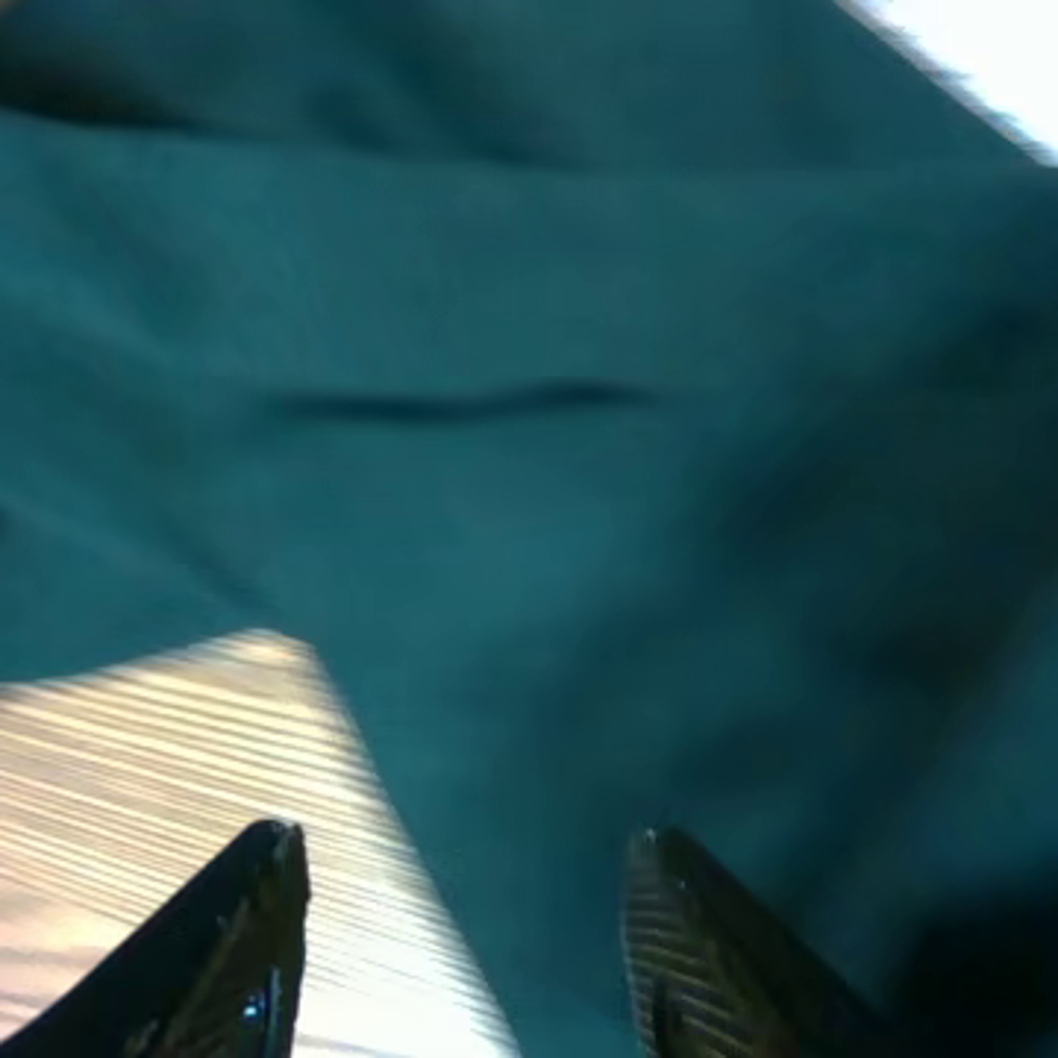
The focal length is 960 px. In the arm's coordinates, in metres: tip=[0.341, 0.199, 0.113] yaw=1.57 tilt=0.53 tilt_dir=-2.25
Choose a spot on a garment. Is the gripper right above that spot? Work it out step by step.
Garment: at (533, 348)
Spot straight below the gripper: (698, 632)
Offset right in the image ≈ -0.037 m
Offset up in the image ≈ 0.062 m
Image right, in the arm's axes = (cos(yaw), sin(yaw)) = (cos(1.57), sin(1.57)) = (0.001, 1.000)
Image up, in the arm's axes = (-sin(yaw), cos(yaw)) = (-1.000, 0.001)
Move = offset right * image right + offset up * image up = -0.037 * (0.001, 1.000) + 0.062 * (-1.000, 0.001) = (-0.062, -0.037) m
Goal = tip + move = (0.341, 0.199) + (-0.062, -0.037) = (0.279, 0.162) m
Length of the move = sqrt((-0.062)^2 + (-0.037)^2) = 0.072 m
Lined up (within 0.02 m)? 0.072 >= 0.02, so no
